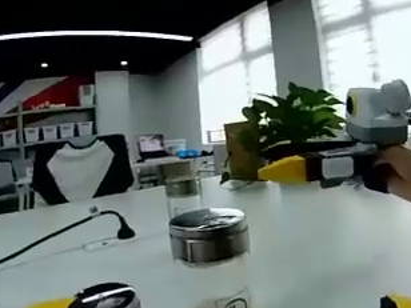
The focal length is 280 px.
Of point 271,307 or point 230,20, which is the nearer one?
point 271,307

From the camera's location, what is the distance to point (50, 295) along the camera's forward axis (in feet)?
0.97

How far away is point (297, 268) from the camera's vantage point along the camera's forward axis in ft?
1.09

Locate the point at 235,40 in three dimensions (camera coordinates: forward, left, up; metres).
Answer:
(3.658, -0.385, 1.578)

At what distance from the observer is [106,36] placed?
14.498ft

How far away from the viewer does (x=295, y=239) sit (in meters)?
0.44

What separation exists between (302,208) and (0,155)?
499.7 centimetres

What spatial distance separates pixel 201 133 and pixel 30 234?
3969 mm

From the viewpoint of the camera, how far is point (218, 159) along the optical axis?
2.22 m

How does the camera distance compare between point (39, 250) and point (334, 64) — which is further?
point (334, 64)

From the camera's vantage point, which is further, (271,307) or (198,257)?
(271,307)

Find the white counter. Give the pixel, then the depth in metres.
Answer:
(333,302), 0.239 metres

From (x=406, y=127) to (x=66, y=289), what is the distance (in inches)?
18.63

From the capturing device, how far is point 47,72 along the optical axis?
458.0cm

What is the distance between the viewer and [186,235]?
171 mm

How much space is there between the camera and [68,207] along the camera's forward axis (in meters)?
0.92

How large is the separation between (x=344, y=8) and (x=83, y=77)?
14.966 ft

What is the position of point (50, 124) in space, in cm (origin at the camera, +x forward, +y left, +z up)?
(442.9, 276.7, 56.7)
